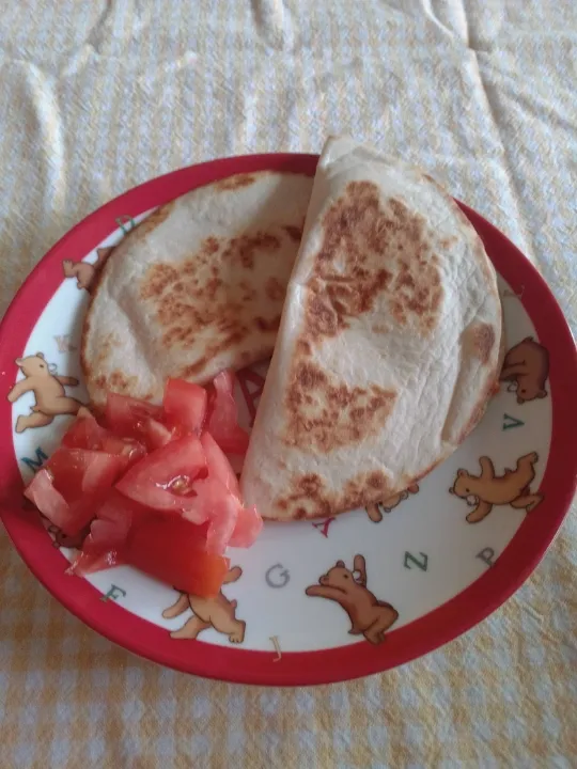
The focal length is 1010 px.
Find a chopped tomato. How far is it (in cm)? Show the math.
Location: (175, 554)
Endpoints: (130, 530), (221, 581)
Span in the image = sqrt((221 - 130)^2 + (581 - 530)^2) = 104 px
Actual span ≈ 3.6 cm
Distance = focal length * actual span / span in the image = 1010 * 3.6 / 104 = 35.0 cm
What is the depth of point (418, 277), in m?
0.39
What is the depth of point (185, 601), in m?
0.35
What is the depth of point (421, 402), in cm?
38.2
